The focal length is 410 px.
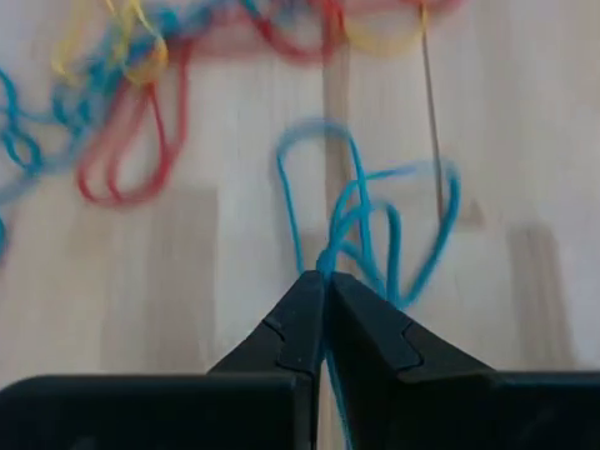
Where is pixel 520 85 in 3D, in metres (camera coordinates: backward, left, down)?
(-0.174, -0.094, -0.059)

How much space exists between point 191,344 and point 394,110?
4.96 inches

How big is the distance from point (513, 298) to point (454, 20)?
0.401ft

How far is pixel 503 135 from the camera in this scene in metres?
0.169

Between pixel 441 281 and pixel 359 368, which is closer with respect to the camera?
pixel 359 368

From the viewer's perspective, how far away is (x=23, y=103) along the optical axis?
18.2 cm

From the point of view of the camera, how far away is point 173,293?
16.1cm

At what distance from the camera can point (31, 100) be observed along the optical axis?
182 millimetres

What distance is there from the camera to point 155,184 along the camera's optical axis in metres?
0.171

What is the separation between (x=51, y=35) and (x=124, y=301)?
0.432 feet

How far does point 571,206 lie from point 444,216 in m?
0.050

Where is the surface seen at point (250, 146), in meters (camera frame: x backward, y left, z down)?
(-0.173, 0.021, -0.033)

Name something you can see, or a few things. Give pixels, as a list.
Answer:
- blue rubber band [365, 231]

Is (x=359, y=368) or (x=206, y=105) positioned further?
(x=206, y=105)

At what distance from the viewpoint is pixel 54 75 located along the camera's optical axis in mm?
184

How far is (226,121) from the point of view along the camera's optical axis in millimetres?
176

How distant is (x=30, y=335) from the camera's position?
6.29 inches

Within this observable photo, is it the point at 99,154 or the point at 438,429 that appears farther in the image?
the point at 99,154
